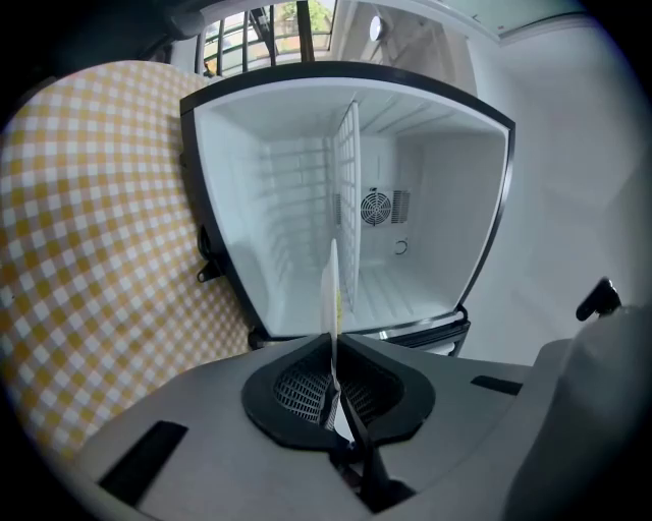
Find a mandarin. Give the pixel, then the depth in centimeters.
I don't see a mandarin.
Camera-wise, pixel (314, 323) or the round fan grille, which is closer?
Pixel (314, 323)
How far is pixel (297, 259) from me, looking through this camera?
Approx. 43.1 centimetres
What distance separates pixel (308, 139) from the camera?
Approx. 27.5 centimetres
